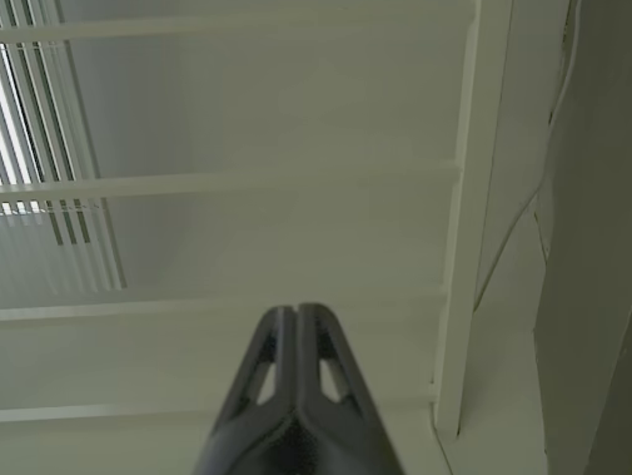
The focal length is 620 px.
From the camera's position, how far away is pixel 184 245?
3.381ft

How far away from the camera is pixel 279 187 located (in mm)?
1006

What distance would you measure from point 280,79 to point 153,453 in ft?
2.128

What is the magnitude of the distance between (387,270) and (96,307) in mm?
511

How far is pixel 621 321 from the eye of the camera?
79.2cm

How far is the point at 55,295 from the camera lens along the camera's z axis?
40.44 inches

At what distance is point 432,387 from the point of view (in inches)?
40.66

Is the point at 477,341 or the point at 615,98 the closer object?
the point at 615,98

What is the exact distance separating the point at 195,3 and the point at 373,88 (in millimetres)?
301

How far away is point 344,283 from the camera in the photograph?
1080 millimetres

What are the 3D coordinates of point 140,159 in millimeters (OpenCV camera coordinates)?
(-286, -125, 990)

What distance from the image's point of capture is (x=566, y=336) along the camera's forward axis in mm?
834

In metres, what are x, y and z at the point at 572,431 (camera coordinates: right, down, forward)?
(0.365, 0.278, 0.876)

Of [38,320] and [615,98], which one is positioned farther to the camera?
[38,320]

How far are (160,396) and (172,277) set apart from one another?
0.203 metres

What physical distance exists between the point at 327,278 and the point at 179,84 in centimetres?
40.8

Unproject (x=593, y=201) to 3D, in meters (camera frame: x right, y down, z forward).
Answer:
(0.331, -0.042, 0.754)

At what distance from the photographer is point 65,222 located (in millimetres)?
958

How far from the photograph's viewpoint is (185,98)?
0.955 metres

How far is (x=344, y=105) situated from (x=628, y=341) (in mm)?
534
